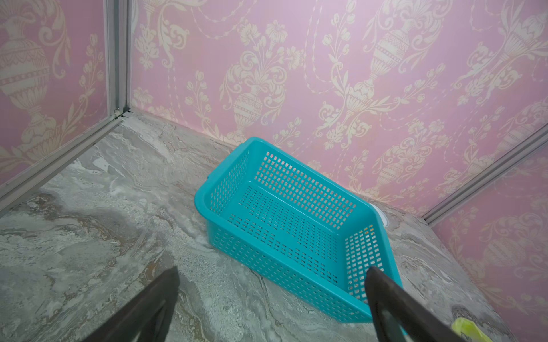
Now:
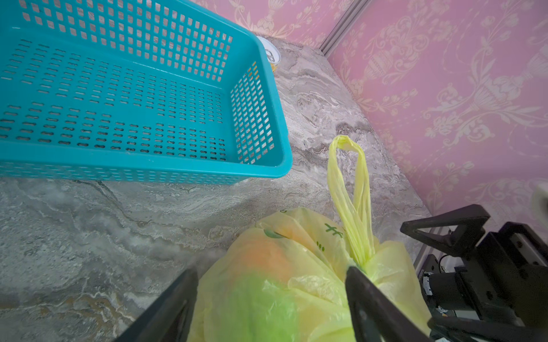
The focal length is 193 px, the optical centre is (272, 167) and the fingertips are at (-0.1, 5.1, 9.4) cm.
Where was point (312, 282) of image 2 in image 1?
out of view
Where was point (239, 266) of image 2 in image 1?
out of view
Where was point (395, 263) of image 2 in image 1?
out of view
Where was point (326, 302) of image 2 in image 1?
out of view
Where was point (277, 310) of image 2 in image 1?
out of view
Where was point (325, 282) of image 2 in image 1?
out of view
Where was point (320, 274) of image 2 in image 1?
out of view
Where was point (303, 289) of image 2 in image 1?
out of view
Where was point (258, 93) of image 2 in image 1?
[374, 250]
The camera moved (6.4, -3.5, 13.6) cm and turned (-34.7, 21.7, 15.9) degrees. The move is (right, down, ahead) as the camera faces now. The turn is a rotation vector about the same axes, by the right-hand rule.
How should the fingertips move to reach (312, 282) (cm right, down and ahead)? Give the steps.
In image 1: out of view, so can't triangulate
Depth by eye ≈ 15.5 cm
Right of the camera ≈ 3.3 cm
Down from the camera ≈ 8.6 cm
Offset = (right, down, depth) - fingertips = (3.3, 8.6, 15.5) - (-0.1, 5.1, 9.4) = (3.4, 3.5, 6.1) cm
Between the fingers? no
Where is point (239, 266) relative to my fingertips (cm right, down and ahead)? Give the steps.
In image 1: out of view, so can't triangulate
Depth by eye ≈ 16.6 cm
Right of the camera ≈ -2.8 cm
Down from the camera ≈ 7.9 cm
Offset = (right, down, depth) - fingertips = (-2.8, 7.9, 16.6) - (-0.1, 5.1, 9.4) = (-2.7, 2.8, 7.2) cm
Between the fingers? no
